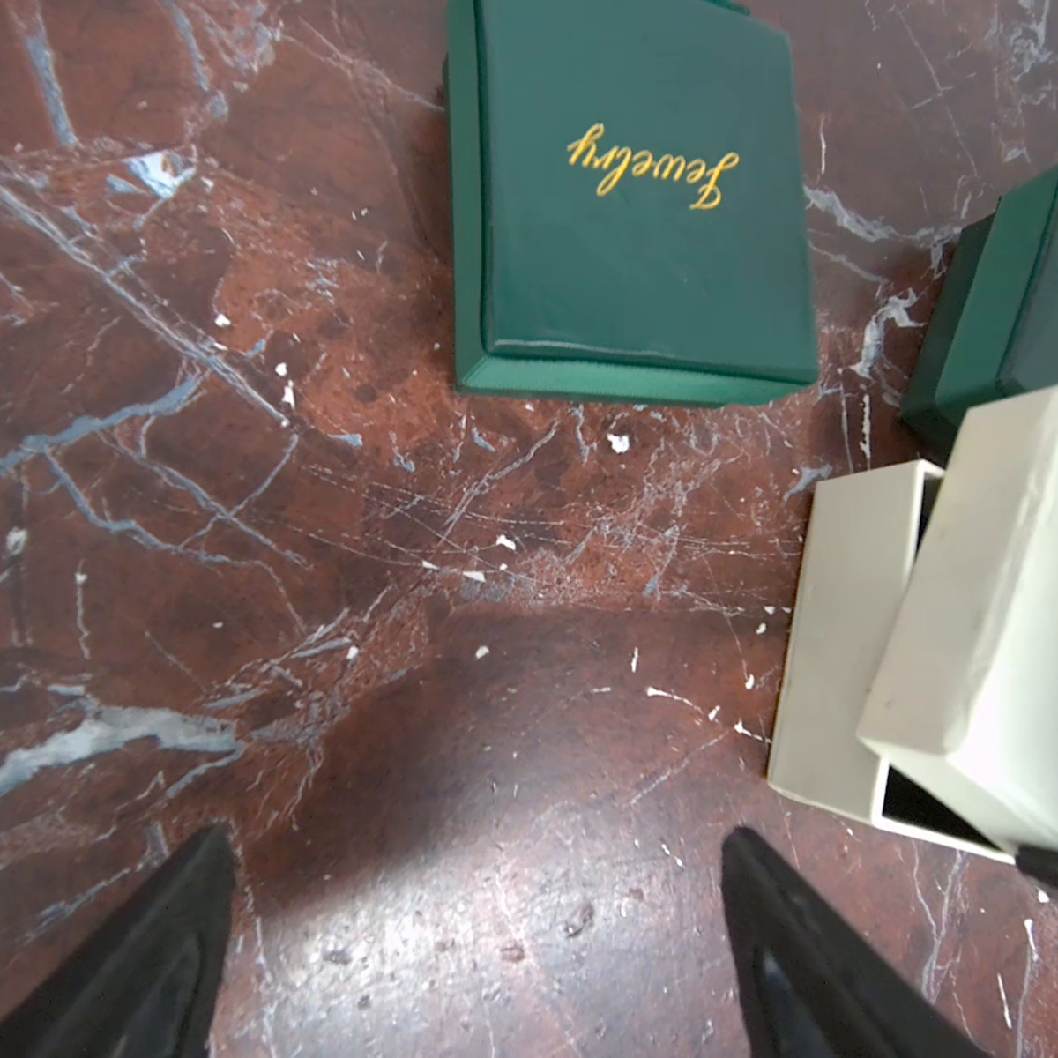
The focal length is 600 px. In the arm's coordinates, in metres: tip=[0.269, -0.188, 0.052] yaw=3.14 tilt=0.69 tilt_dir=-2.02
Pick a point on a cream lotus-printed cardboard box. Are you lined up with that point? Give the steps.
Cream lotus-printed cardboard box: at (1053, 707)
Where the gripper would land if lowered straight down: (418, 791)
Gap right in the image ≈ 0.121 m
Gap up in the image ≈ 0.018 m
Image right, in the arm's axes = (cos(yaw), sin(yaw)) = (cos(3.14), sin(3.14)) = (-1.000, 0.002)
Image up, in the arm's axes = (-sin(yaw), cos(yaw)) = (-0.002, -1.000)
Move = gap right · image right + gap up · image up = 0.121 · (-1.000, 0.002) + 0.018 · (-0.002, -1.000) = (-0.121, -0.018) m
New position = tip + move = (0.269, -0.188) + (-0.121, -0.018) = (0.148, -0.206) m
Distance to move = √((-0.121)² + (-0.018)²) = 0.122 m
Lined up (within 0.02 m)? 0.122 ≥ 0.02, so no
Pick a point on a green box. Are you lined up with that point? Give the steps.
Green box: at (629, 273)
Where the gripper would land if lowered straight down: (418, 791)
Gap right in the image ≈ 0.035 m
Gap up in the image ≈ 0.103 m
Image right, in the arm's axes = (cos(yaw), sin(yaw)) = (cos(3.14), sin(3.14)) = (-1.000, 0.002)
Image up, in the arm's axes = (-sin(yaw), cos(yaw)) = (-0.002, -1.000)
Move = gap right · image right + gap up · image up = 0.035 · (-1.000, 0.002) + 0.103 · (-0.002, -1.000) = (-0.035, -0.103) m
New position = tip + move = (0.269, -0.188) + (-0.035, -0.103) = (0.234, -0.291) m
Distance to move = √((-0.035)² + (-0.103)²) = 0.109 m
Lined up (within 0.02 m)? 0.109 ≥ 0.02, so no
